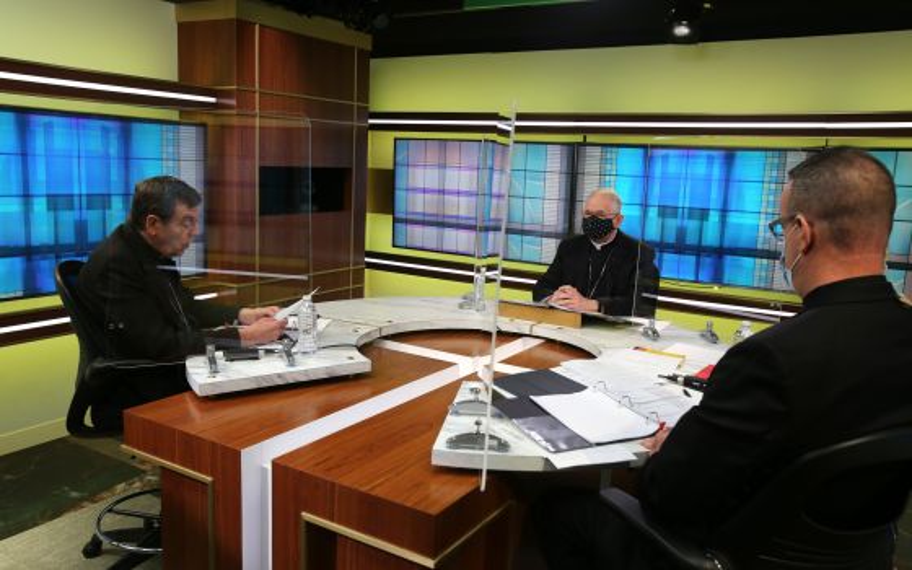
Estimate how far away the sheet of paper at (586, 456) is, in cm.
173.0
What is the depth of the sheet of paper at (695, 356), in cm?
279.3
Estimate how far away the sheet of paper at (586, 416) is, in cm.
196.9
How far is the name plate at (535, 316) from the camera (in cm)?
326.4
